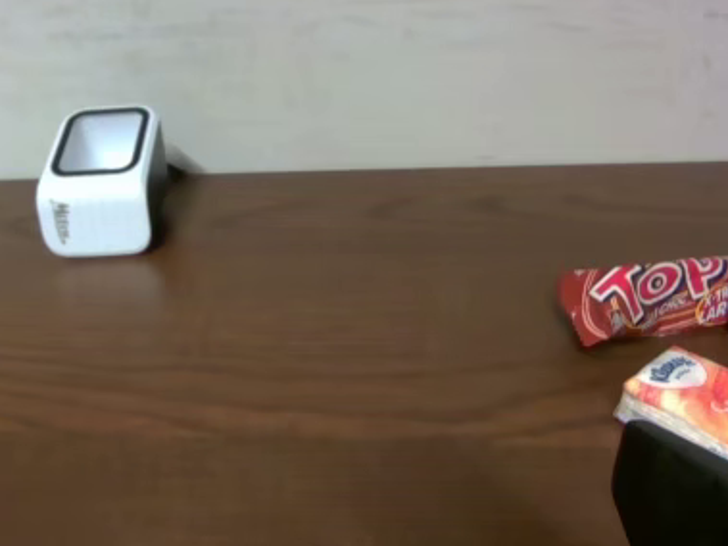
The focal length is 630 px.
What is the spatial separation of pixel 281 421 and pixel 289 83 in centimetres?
33.7

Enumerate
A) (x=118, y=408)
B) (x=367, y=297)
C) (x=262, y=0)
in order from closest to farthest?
1. (x=118, y=408)
2. (x=367, y=297)
3. (x=262, y=0)

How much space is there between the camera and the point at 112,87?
0.548m

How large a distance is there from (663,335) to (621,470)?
0.320 meters

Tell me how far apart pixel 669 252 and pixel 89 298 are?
1.382 feet

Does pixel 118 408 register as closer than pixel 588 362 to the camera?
Yes

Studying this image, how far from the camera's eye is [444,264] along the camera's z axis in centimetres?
47.0

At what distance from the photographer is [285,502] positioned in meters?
0.287

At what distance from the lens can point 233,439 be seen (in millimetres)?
318

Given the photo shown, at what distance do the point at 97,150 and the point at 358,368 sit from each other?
10.52 inches

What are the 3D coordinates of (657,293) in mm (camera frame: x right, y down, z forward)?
(163, 11, 374)

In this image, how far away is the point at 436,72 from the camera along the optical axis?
21.91 inches

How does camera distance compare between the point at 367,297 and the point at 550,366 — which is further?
the point at 367,297

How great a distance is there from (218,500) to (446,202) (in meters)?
0.347

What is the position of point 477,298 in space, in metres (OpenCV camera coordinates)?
(0.074, 0.017, 0.430)

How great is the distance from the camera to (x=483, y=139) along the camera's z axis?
1.951 ft

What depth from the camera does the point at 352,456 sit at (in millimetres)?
311

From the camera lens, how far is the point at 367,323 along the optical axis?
0.406 m

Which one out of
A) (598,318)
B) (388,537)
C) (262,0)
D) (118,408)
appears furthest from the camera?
(262,0)

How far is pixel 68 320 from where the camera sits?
1.330 feet

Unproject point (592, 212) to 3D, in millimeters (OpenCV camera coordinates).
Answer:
(185, -50, 539)

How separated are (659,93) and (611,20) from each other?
83mm

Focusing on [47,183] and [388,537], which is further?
[47,183]
